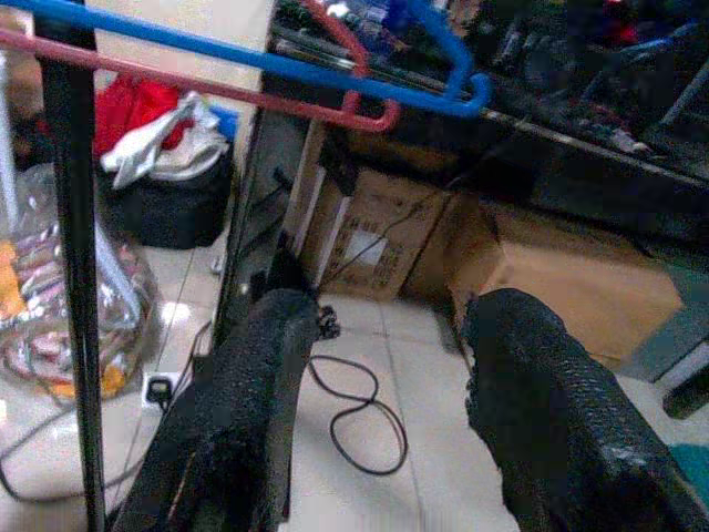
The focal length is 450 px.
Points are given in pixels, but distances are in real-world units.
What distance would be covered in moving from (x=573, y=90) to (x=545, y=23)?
0.460ft

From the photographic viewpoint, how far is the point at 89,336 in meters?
0.423

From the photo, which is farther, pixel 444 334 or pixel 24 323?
pixel 444 334

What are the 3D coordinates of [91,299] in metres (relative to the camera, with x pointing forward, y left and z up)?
(0.397, 0.233, -0.034)

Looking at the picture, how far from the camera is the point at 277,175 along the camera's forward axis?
75.0cm

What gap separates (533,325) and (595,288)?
0.995 metres

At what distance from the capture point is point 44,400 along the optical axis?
0.827m

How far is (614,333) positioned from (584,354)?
111.4 centimetres

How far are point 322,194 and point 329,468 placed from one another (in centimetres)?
61.9

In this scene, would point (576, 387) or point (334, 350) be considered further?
point (334, 350)

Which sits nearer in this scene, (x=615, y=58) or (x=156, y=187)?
(x=615, y=58)

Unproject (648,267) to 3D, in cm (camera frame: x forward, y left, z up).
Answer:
(102.3, -68.5, -1.5)

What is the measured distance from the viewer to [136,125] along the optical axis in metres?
1.100

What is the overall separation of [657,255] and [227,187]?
115.7 centimetres

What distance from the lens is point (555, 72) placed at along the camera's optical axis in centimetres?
87.0

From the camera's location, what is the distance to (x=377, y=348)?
1.185m

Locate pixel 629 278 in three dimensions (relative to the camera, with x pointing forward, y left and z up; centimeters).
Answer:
(97.1, -60.9, -3.8)

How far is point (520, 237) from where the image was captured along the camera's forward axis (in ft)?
3.205

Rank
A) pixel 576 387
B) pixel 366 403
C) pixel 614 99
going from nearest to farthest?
pixel 576 387 < pixel 614 99 < pixel 366 403

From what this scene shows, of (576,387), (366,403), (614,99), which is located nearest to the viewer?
(576,387)

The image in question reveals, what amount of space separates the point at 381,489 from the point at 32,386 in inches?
27.10

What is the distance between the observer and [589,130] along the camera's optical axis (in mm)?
762

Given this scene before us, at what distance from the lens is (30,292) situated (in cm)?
85.5
